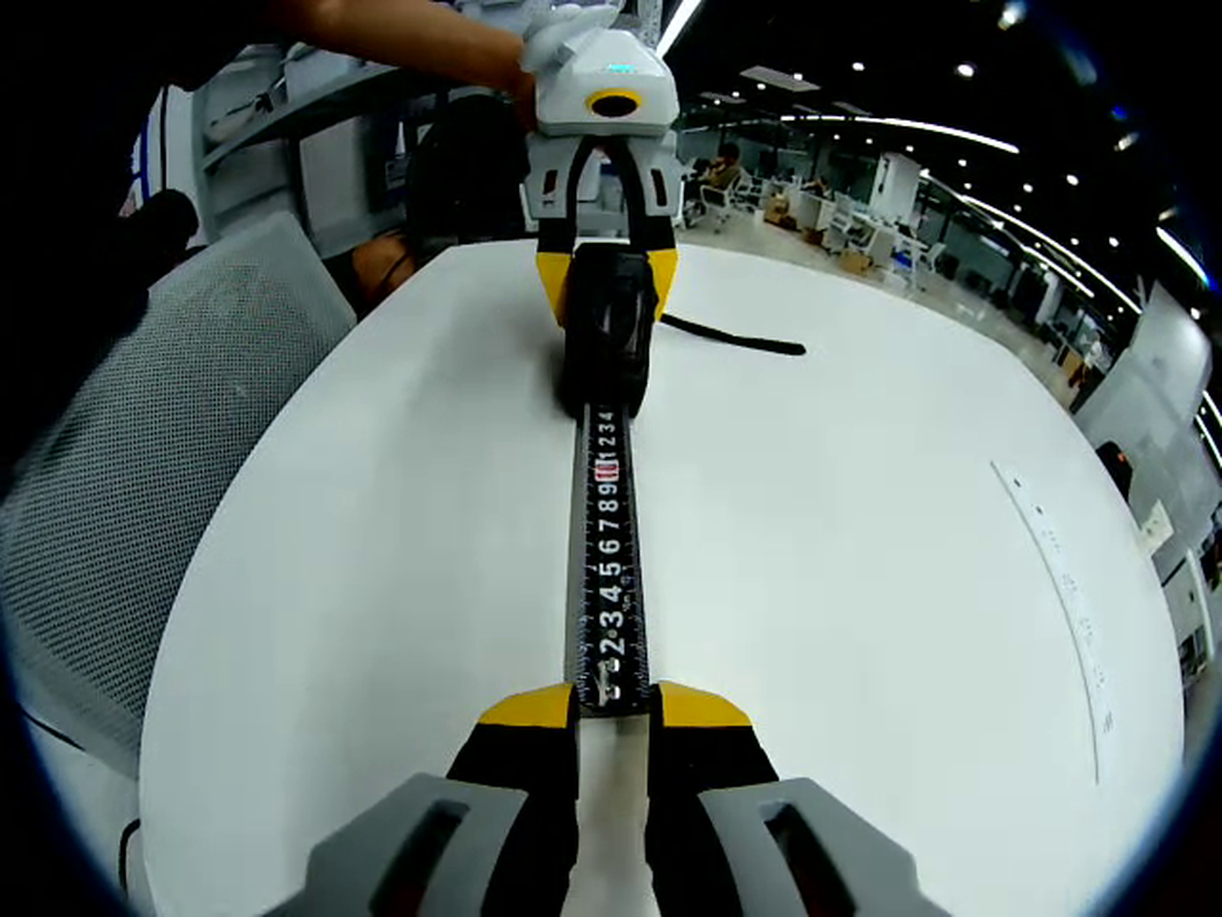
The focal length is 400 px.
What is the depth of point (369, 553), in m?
0.16
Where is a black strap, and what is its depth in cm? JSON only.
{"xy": [766, 344], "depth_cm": 30.1}
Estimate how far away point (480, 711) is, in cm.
12.0
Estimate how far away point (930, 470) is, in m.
0.22
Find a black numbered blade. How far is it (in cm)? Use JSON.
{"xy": [613, 658], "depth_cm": 12.6}
